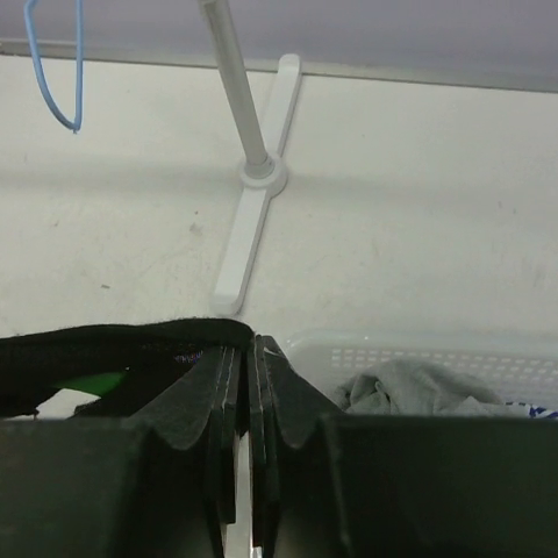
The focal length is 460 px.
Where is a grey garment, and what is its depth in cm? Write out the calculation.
Pixel: (400, 386)
Edges: (338, 387), (490, 388)
Size in pixels = sqrt((490 - 338)^2 + (388 - 387)^2) = 152 px
Physical size: about 12.9 cm
Distance from the camera = focal length * physical size / size in pixels = 460 * 12.9 / 152 = 39.0 cm
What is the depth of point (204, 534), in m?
0.065
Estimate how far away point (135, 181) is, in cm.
61.1
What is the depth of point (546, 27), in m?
0.522
